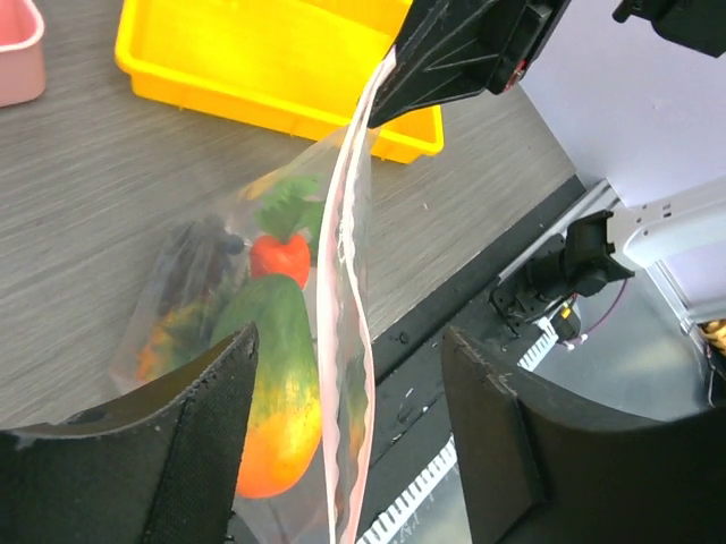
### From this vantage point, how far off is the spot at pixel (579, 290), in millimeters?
563 millimeters

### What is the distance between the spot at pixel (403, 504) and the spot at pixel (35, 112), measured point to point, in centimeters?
53.5 centimeters

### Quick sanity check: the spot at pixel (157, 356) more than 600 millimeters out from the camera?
no

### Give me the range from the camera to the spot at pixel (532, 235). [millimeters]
698 millimeters

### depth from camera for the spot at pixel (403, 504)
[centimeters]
46.9 centimeters

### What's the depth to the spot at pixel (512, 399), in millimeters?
84 millimeters

